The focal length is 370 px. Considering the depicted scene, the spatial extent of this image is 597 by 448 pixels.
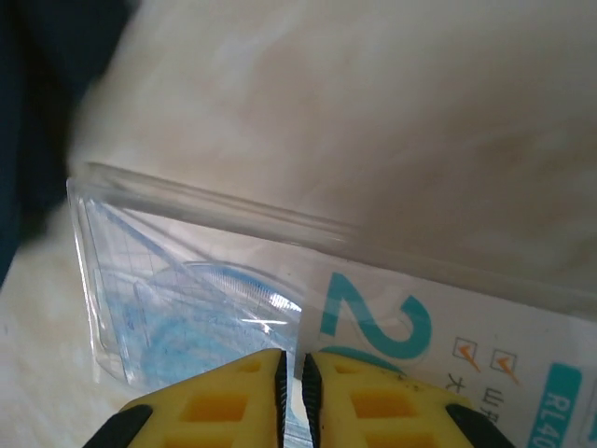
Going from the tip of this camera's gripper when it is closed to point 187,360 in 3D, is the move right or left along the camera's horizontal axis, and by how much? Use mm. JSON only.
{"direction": "left", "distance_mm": 41}

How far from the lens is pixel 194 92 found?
99 mm

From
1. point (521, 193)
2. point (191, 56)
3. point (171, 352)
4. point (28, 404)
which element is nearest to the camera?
point (521, 193)

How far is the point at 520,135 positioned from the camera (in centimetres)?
6.7

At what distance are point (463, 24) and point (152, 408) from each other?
3.46 inches

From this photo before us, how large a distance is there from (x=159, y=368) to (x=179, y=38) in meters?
0.117

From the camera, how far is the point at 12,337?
20.4 cm

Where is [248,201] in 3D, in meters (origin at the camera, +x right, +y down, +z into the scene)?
(-0.014, -0.007, 0.100)

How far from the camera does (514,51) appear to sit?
6.4 centimetres

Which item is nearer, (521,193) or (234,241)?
(521,193)

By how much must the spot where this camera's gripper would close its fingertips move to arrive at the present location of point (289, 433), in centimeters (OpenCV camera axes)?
(-0.3, 2.8, 1.9)

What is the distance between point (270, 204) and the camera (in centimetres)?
9.7

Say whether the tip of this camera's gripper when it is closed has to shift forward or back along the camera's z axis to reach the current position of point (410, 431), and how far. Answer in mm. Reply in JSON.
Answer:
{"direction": "back", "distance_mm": 36}

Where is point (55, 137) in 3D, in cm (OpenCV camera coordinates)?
(-9.1, -3.4, 13.6)

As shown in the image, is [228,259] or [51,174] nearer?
[228,259]

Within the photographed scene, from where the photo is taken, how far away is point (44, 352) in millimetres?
189

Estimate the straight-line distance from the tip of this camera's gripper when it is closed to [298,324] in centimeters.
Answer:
1.2

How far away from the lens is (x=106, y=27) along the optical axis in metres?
0.105

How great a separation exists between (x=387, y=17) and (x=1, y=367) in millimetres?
283

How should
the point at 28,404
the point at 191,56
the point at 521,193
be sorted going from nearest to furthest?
the point at 521,193 → the point at 191,56 → the point at 28,404

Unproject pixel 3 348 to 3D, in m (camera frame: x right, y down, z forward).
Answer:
(-0.175, 0.072, 0.216)

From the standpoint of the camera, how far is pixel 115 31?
0.349 ft

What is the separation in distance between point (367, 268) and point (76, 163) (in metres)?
0.113

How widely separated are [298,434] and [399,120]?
9.4 centimetres

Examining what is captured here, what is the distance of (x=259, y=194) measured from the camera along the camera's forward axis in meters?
0.098

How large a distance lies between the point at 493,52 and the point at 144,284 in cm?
12.4
